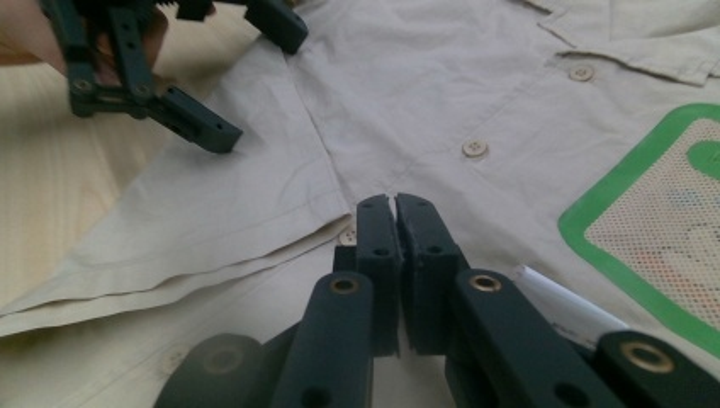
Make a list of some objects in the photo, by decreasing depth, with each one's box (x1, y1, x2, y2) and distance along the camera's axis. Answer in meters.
beige button-up shirt: [0, 0, 720, 406]; 0.180 m
green mesh mat: [559, 104, 720, 357]; 0.134 m

